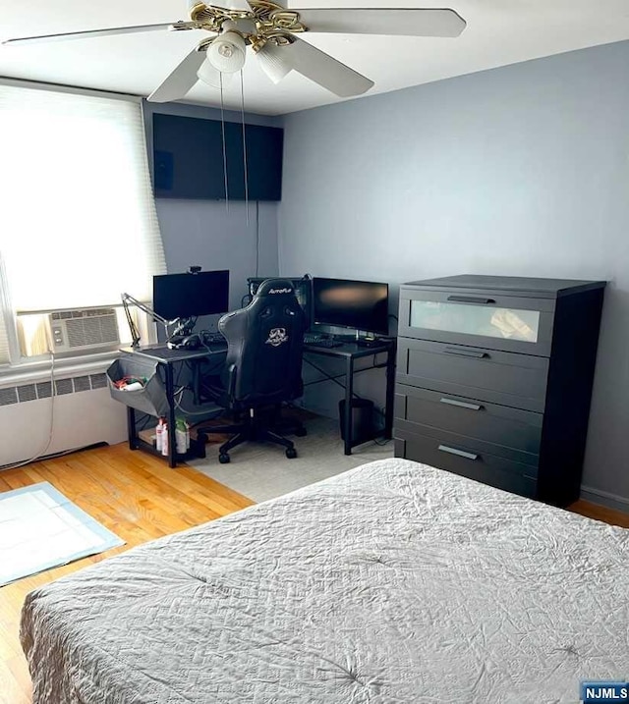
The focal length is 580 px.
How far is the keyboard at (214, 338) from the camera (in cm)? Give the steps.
Edges: (200, 339), (224, 337)
Physical span ≈ 16.8 cm
Span in pixels = √((224 - 200)² + (339 - 337)²) = 24 px
Depth = focal length · physical span / span in pixels = 580 · 16.8 / 24 = 406.0 cm
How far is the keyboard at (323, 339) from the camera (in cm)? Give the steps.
Edges: (304, 337), (343, 342)
Physical span ≈ 27.5 cm
Span in pixels = √((343 - 304)² + (342 - 337)²) = 39 px
Depth = focal length · physical span / span in pixels = 580 · 27.5 / 39 = 409.0 cm
